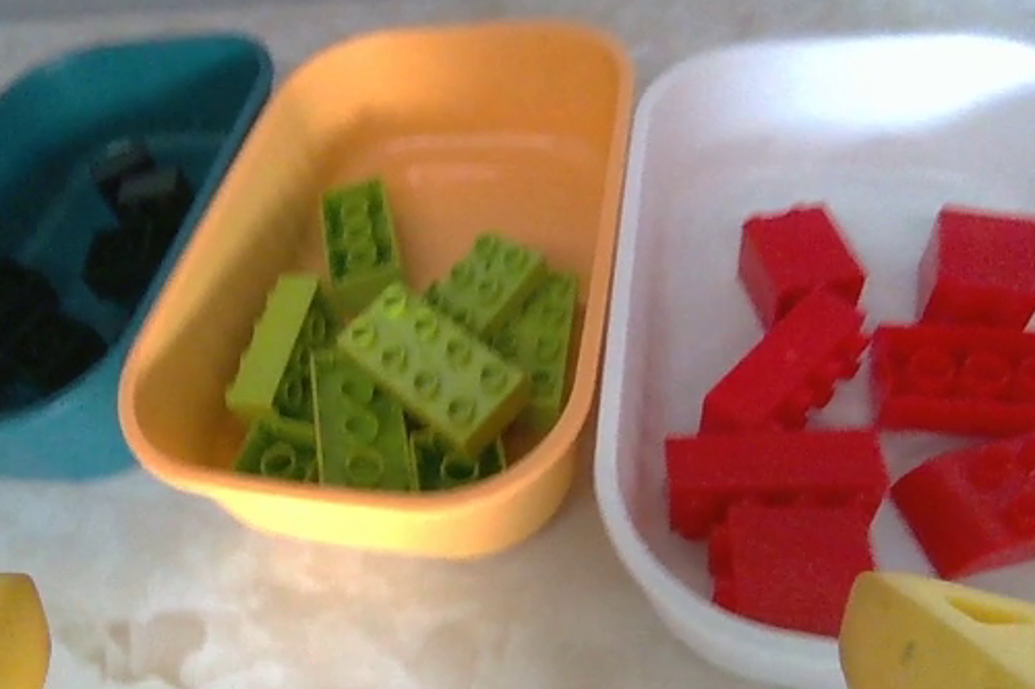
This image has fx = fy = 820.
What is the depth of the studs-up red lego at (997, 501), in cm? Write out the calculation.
Physical size ≈ 3.4 cm
Edge pixels: (985, 446), (1012, 563)
Apparent size = √((1012 - 985)² + (563 - 446)²) = 120 px
Depth = focal length · physical size / apparent size = 820 · 3.4 / 120 = 23.2 cm
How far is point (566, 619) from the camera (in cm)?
26.4
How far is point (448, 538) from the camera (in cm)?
25.2
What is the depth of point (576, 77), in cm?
36.9
